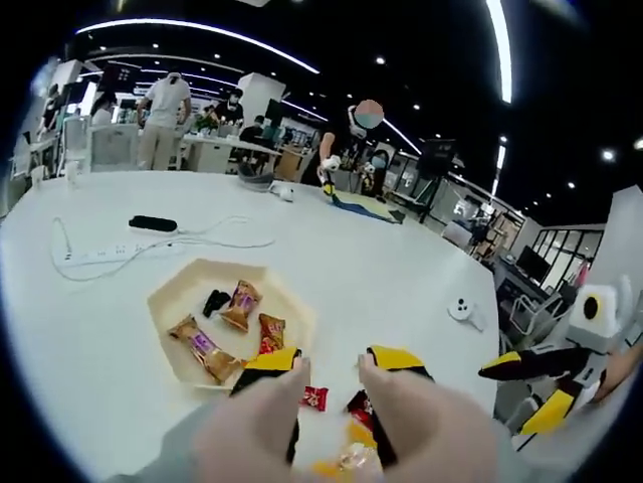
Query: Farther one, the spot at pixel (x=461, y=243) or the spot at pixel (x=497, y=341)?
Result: the spot at pixel (x=461, y=243)
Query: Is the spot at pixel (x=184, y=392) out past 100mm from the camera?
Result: yes
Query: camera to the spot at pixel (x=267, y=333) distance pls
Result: 225mm
